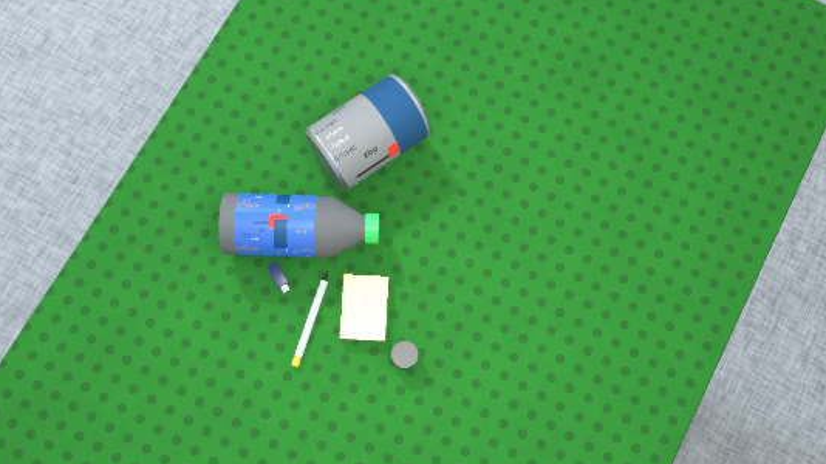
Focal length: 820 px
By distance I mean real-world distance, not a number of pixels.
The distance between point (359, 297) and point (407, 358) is 7.8 centimeters.
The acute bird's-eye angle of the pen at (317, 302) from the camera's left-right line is 72 deg.
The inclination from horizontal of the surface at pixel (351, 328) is 0 deg.
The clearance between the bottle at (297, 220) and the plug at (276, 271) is 1.0 centimeters.
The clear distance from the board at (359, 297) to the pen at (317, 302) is 1.6 centimeters.
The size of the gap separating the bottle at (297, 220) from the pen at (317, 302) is 1.8 centimeters.
